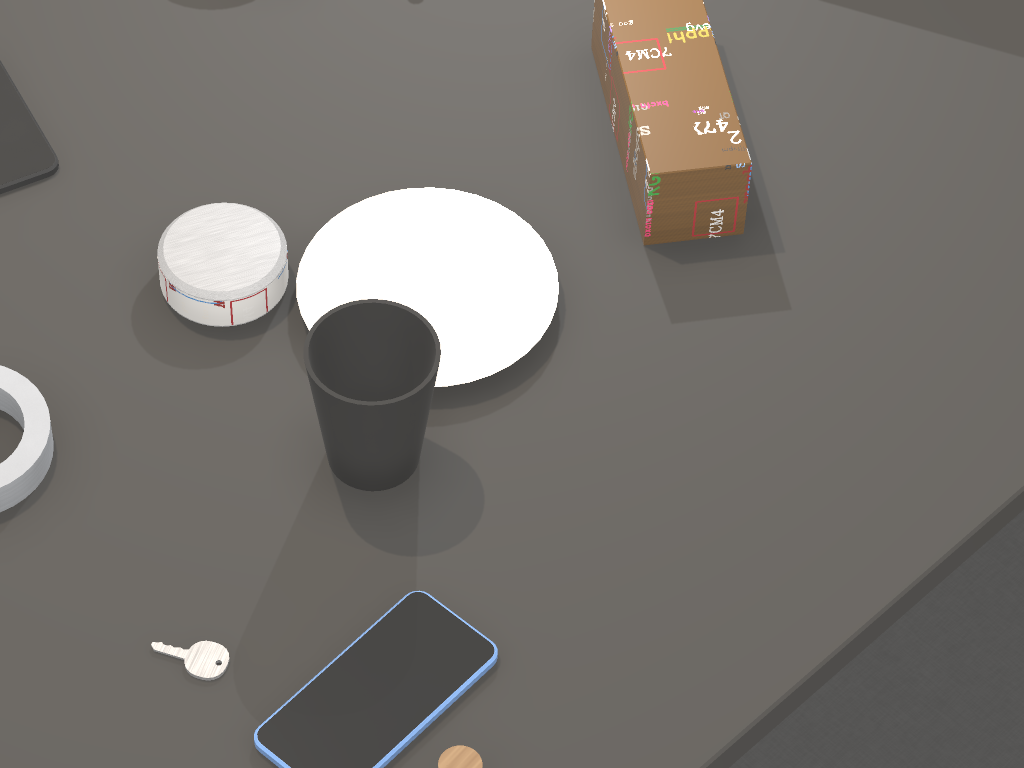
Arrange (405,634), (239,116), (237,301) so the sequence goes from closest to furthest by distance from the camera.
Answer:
(405,634) < (237,301) < (239,116)

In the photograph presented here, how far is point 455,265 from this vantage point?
2.097 m

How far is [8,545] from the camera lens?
1950mm

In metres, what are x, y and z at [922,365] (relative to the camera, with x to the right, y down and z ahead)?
(0.269, -0.012, 2.059)

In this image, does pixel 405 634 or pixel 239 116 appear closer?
pixel 405 634

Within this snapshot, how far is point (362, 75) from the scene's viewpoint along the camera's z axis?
221.1 cm

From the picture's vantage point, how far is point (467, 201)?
6.948ft

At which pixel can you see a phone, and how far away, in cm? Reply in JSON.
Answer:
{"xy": [379, 690], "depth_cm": 188.0}

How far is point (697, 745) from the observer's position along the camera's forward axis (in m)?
1.871

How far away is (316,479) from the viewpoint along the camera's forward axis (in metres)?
1.988

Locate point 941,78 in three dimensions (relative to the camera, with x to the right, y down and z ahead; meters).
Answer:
(0.304, -0.216, 2.223)

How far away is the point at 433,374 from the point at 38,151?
39.4 cm

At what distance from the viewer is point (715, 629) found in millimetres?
1924

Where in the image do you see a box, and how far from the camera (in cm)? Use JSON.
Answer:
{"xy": [672, 118], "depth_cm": 209.4}

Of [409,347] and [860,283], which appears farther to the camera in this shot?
[860,283]

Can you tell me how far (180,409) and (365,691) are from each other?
252 millimetres

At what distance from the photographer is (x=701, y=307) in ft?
6.840

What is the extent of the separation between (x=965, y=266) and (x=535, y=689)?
1.475 feet

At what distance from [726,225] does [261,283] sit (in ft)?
1.043
